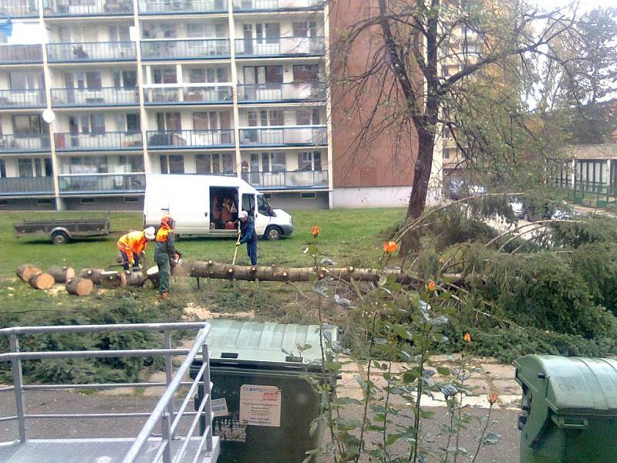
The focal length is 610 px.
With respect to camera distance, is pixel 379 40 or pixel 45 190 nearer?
pixel 379 40

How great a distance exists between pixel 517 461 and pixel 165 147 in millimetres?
28177

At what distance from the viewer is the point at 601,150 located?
18.9 meters

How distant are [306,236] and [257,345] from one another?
17.6 metres

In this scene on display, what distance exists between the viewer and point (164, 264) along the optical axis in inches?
431

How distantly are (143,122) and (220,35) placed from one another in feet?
19.6

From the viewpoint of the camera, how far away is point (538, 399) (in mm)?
3451

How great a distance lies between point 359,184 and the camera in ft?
104

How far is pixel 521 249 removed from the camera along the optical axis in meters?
9.38

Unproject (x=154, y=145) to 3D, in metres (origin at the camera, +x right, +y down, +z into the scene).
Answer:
(-7.78, -4.35, 30.88)

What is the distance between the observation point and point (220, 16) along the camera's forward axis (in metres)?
30.2

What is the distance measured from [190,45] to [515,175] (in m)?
22.8

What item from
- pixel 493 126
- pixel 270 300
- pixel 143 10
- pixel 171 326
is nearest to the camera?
pixel 171 326

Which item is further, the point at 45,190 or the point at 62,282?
the point at 45,190

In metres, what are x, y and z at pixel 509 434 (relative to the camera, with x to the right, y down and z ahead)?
(1.71, 1.72, 5.20)

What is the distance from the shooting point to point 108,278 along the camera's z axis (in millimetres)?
11914

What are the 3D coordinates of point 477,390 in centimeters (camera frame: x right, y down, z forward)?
(180, 169, 648)

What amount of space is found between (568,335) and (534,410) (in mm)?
5028

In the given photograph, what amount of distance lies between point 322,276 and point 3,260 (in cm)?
1571

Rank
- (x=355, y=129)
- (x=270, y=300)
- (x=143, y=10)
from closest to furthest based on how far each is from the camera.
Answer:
1. (x=270, y=300)
2. (x=355, y=129)
3. (x=143, y=10)

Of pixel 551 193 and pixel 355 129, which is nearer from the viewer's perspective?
pixel 551 193

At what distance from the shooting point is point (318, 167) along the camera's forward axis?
31.1 metres

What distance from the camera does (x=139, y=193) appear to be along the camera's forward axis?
30.3 meters
